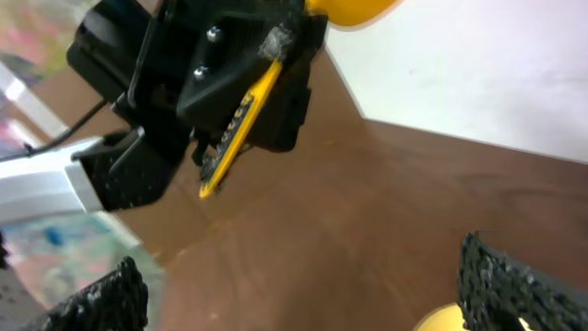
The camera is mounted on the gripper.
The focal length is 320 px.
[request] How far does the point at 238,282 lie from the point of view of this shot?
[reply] About 69.7 cm
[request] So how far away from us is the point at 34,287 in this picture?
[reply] About 92.1 cm
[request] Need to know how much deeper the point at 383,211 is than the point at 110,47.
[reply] About 41.9 cm
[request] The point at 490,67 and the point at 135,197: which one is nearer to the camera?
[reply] The point at 135,197
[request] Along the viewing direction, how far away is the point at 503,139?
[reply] About 58.2 cm
